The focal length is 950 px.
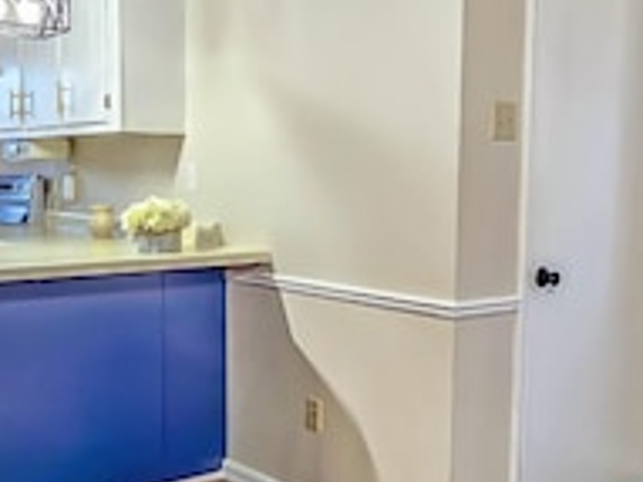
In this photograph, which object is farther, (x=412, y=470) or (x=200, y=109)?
(x=200, y=109)

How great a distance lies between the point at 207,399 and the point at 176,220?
680mm

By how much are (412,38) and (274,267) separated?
1010mm

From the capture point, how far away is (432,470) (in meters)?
2.78

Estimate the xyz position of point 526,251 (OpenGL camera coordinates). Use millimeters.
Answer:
(615, -33, -2866)

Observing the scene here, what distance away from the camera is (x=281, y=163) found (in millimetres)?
3294

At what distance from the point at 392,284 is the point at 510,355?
412mm

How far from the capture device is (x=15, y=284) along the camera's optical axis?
9.76ft

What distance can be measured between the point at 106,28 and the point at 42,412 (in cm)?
146

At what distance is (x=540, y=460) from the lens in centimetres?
300

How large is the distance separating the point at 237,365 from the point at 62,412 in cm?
69

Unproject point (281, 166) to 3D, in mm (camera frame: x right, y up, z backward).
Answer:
(-142, 253, -3296)

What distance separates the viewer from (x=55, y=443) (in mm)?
3118

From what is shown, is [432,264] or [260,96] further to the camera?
[260,96]

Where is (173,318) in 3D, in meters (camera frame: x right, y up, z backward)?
(-0.53, -0.28, -3.39)

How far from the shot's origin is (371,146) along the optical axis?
9.62ft

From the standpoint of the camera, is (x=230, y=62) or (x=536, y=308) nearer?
(x=536, y=308)

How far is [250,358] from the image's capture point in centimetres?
348

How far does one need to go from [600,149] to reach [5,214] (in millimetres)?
3330

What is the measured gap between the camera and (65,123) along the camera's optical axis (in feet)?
12.9

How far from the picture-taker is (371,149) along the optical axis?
2.93 m
